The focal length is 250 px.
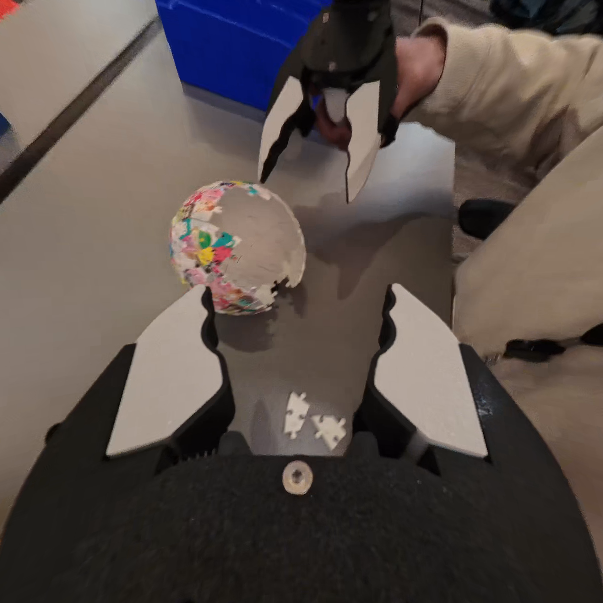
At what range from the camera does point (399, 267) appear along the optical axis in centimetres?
37.7

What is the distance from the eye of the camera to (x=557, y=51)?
0.269 m

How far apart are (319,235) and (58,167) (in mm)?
342

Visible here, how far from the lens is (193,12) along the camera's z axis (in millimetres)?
319

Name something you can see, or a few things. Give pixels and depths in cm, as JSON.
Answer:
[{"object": "puzzle ball", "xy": [228, 248], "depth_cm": 19.3}, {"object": "grey counter", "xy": [98, 228], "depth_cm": 30.1}, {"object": "beige sleeve", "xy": [505, 81], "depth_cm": 26.3}]

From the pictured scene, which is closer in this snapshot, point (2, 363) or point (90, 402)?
point (90, 402)

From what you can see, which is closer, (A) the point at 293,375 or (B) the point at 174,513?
(B) the point at 174,513

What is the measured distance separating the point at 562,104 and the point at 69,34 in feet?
2.265

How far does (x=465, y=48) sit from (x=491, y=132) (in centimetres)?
10.8

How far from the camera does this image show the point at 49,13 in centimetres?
39.8

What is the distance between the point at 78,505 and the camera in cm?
4.8

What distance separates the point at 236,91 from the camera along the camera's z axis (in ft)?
1.329

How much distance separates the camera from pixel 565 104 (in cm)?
28.6

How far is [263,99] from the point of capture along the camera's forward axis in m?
0.407

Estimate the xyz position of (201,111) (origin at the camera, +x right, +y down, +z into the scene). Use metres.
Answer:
(-0.157, -0.299, 0.397)

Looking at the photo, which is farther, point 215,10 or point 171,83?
point 215,10

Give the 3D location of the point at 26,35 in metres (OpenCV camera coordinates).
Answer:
(-0.407, -0.393, 0.374)

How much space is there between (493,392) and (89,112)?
0.534 meters
